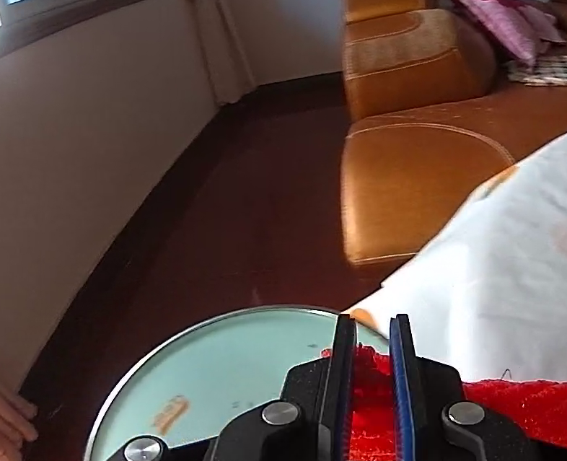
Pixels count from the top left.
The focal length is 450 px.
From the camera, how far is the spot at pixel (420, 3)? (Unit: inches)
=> 46.5 inches
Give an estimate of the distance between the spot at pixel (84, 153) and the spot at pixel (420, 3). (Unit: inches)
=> 47.7 inches
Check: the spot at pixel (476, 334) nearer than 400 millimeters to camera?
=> Yes
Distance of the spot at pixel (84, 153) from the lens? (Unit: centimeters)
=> 144.5 centimeters
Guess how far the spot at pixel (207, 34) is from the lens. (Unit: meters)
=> 2.297 meters
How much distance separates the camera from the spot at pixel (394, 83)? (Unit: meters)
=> 1.121 meters
